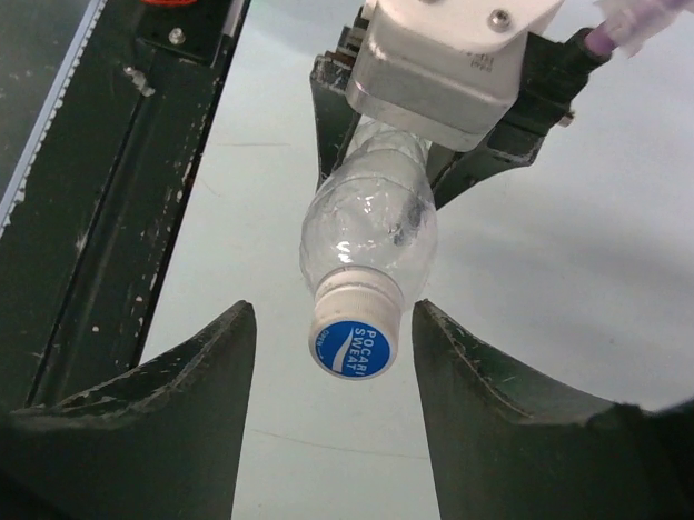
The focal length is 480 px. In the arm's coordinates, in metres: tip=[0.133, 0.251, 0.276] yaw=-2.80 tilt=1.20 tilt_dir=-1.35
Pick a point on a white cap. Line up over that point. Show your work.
White cap: pixel (358, 306)
Spot straight below the gripper: (331, 312)
Offset right in the image ~ 0.009 m
Offset up in the image ~ 0.002 m
Image right, in the arm's axes = (cos(yaw), sin(yaw)) = (cos(-2.80), sin(-2.80)) = (-0.942, -0.335)
Image up, in the arm's axes = (-sin(yaw), cos(yaw)) = (0.335, -0.942)
Move = offset right * image right + offset up * image up = 0.009 * (-0.942, -0.335) + 0.002 * (0.335, -0.942) = (-0.008, -0.005) m
New position = tip + move = (0.133, 0.251) + (-0.008, -0.005) = (0.125, 0.246) m
Length of the move = sqrt((-0.008)**2 + (-0.005)**2) = 0.009 m
Lined up before the move (within 0.02 m)? 0.009 < 0.02, so yes
